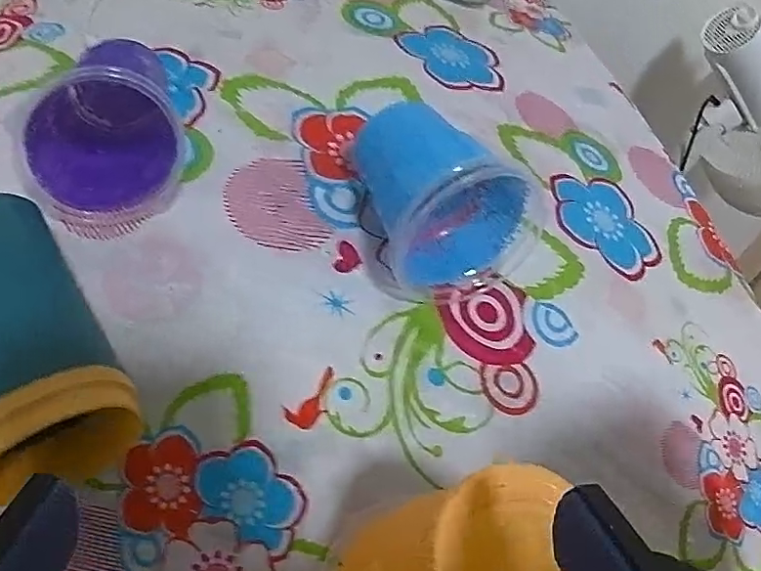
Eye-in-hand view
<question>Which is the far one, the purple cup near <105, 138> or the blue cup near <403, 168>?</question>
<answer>The purple cup</answer>
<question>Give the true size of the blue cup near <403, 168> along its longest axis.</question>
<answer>~9.3cm</answer>
